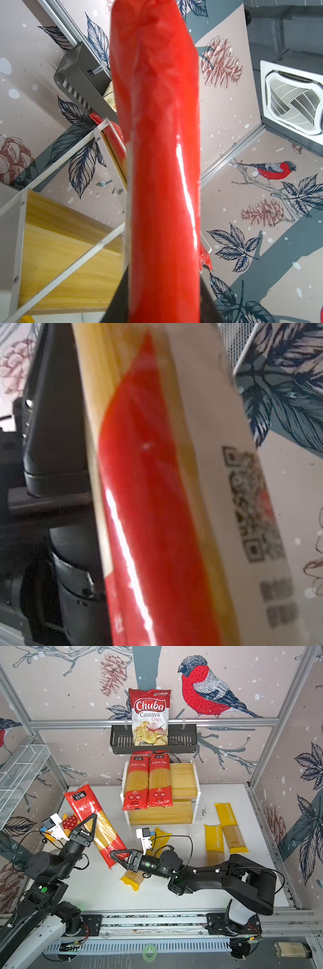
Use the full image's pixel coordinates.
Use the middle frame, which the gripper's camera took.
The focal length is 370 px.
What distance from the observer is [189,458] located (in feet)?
0.229

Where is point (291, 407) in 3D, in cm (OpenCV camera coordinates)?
(20.3, -11.1, 54.2)

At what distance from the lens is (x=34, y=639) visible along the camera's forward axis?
0.812 feet

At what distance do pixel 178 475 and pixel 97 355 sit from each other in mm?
30

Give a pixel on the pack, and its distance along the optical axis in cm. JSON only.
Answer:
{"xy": [164, 512], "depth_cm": 6.7}

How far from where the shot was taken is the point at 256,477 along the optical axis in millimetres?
75

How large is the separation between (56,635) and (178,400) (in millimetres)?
214

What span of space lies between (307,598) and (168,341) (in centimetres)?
59.8

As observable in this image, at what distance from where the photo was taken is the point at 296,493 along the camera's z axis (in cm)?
56.1

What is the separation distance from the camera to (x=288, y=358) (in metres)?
0.531

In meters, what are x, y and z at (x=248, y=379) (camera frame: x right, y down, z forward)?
(0.137, -0.153, 0.550)

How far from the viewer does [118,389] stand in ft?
0.244

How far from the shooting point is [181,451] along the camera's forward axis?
0.229 feet

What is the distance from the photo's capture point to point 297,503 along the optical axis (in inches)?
22.19

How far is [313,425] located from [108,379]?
0.529 metres
